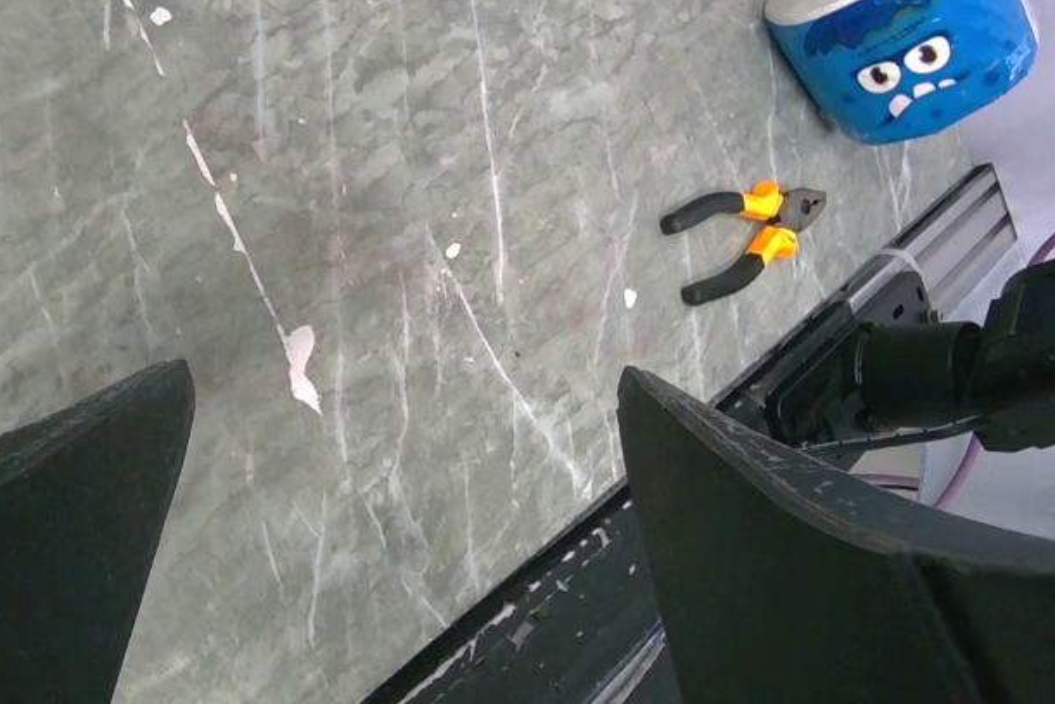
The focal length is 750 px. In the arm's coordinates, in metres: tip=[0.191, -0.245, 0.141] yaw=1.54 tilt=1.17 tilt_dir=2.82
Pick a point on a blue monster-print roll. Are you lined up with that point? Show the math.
Blue monster-print roll: at (900, 21)
Going straight down, the gripper lands at: (204, 403)
Offset right in the picture ≈ 0.330 m
Offset up in the picture ≈ 0.210 m
Picture right, in the arm's axes = (cos(yaw), sin(yaw)) = (cos(1.54), sin(1.54)) = (0.031, 1.000)
Picture up, in the arm's axes = (-sin(yaw), cos(yaw)) = (-1.000, 0.031)
Move = offset right × picture right + offset up × picture up = 0.330 × (0.031, 1.000) + 0.210 × (-1.000, 0.031) = (-0.200, 0.337) m
New position = tip + move = (0.191, -0.245) + (-0.200, 0.337) = (-0.009, 0.092) m
Distance to move = √((-0.200)² + 0.337²) = 0.392 m
Lined up (within 0.02 m)? 0.392 ≥ 0.02, so no
